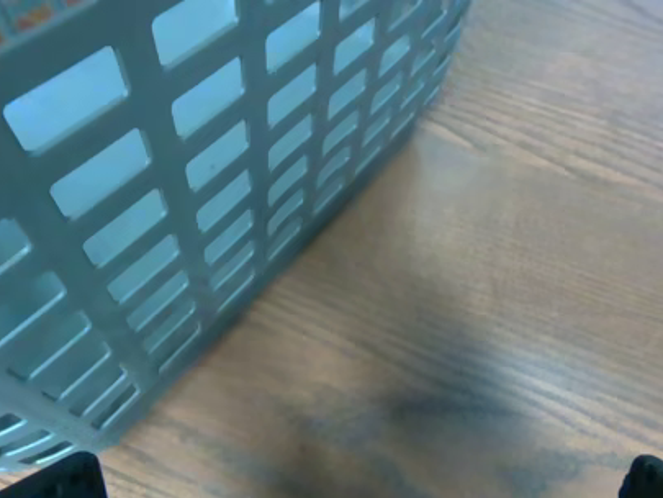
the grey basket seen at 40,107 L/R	Left.
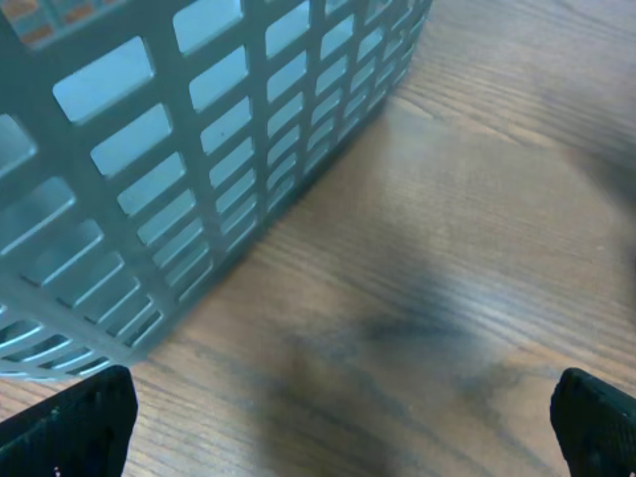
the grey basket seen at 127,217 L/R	Left.
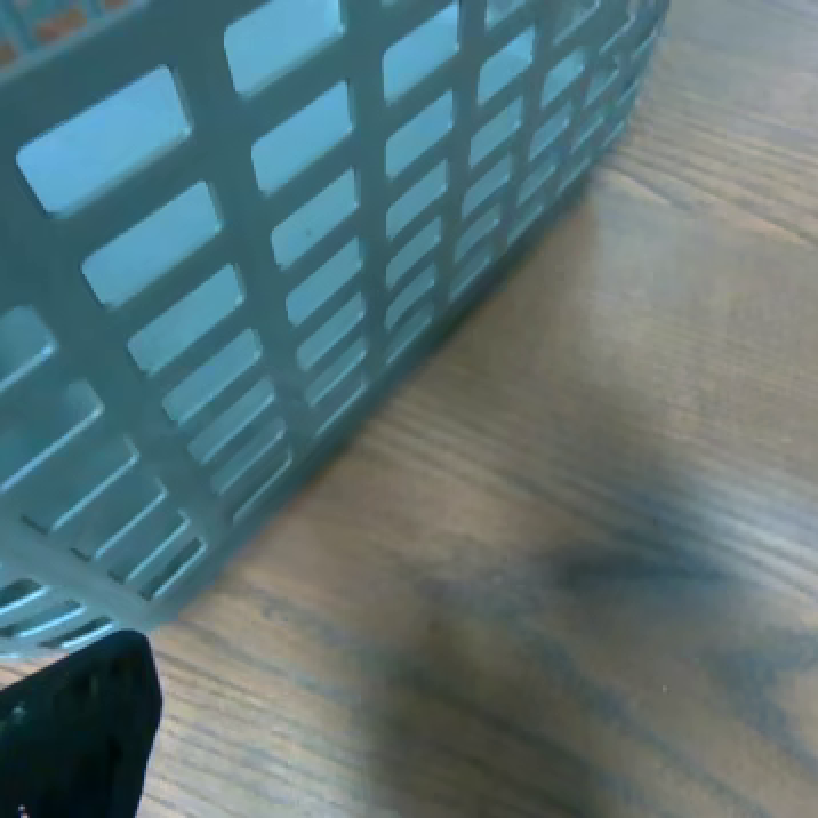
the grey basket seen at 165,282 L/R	Left.
